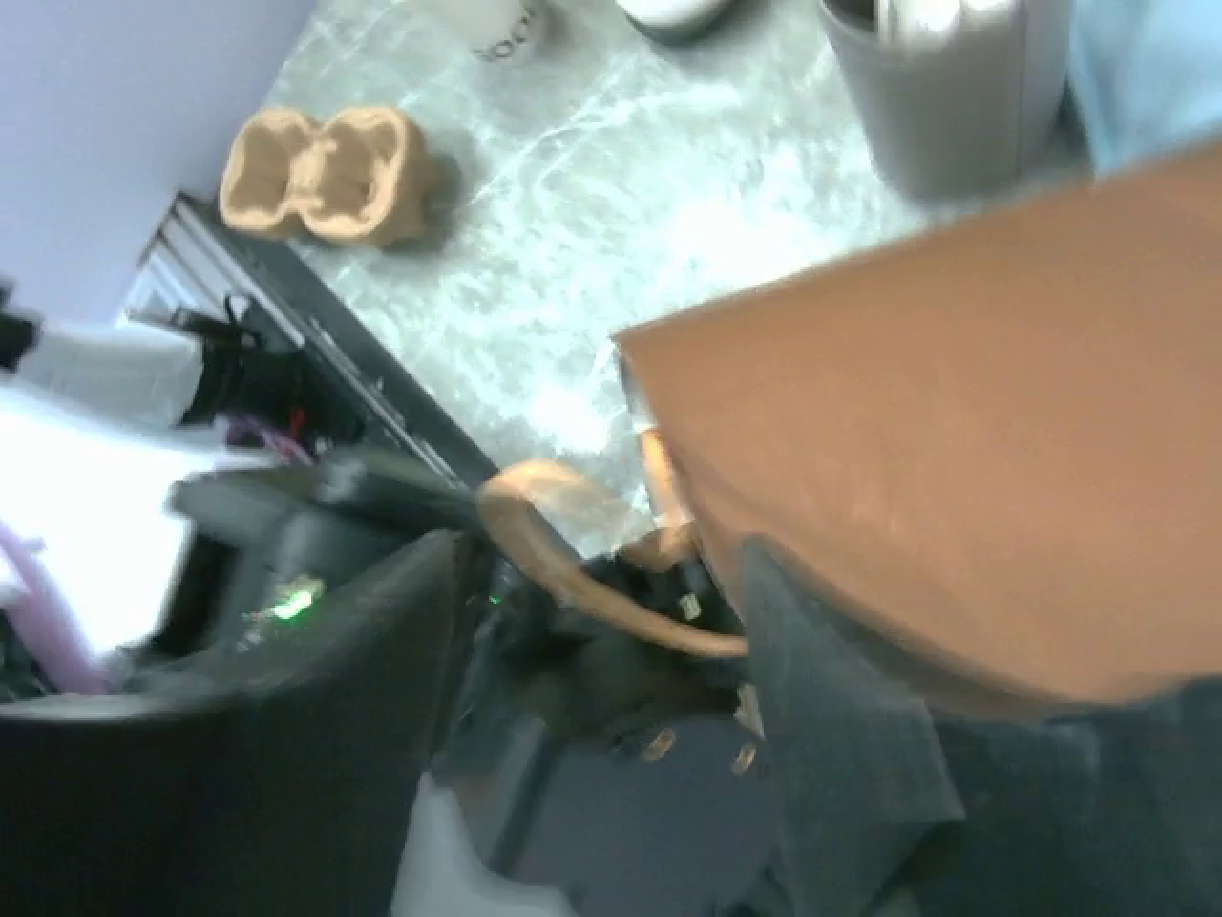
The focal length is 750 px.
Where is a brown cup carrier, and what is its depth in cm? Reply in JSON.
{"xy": [350, 180], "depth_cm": 61.4}
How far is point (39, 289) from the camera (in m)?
0.751
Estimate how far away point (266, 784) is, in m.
0.072
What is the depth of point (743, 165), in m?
0.498
